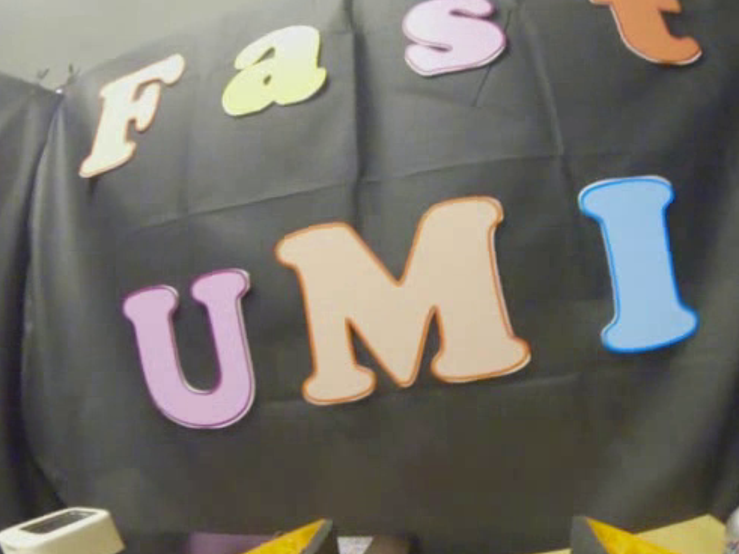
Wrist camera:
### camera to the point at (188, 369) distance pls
The depth is 85.3 centimeters.

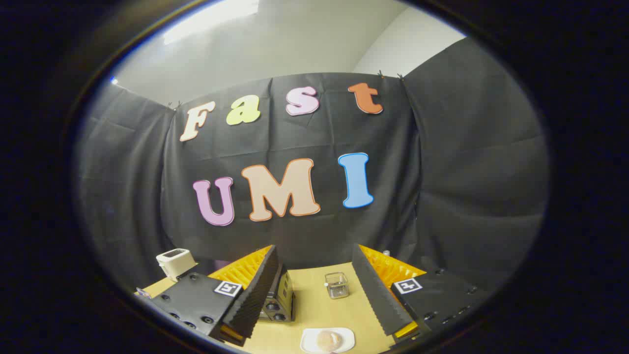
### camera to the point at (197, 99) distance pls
The depth is 80.9 centimeters.

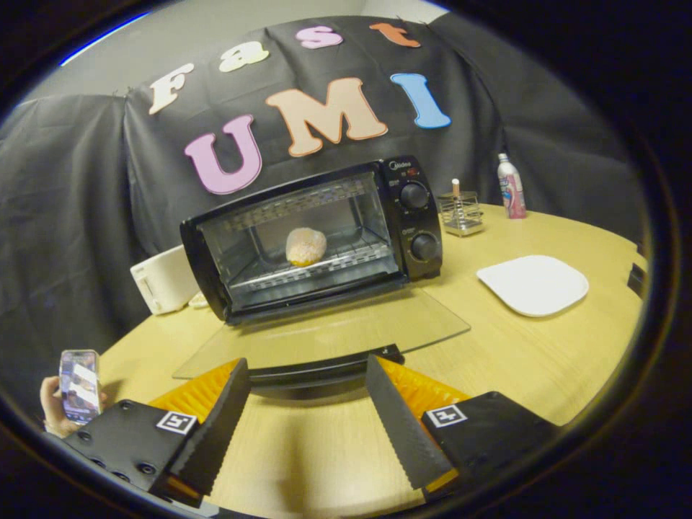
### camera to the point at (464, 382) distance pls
The depth is 15.1 centimeters.

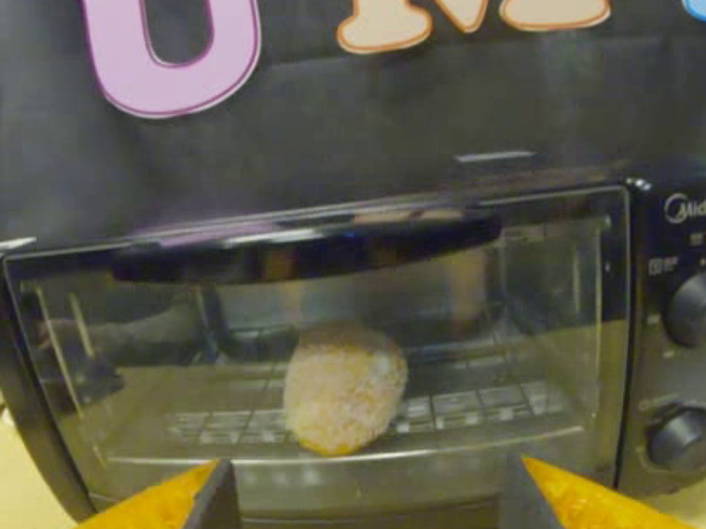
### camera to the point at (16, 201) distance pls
The depth is 78.4 centimeters.

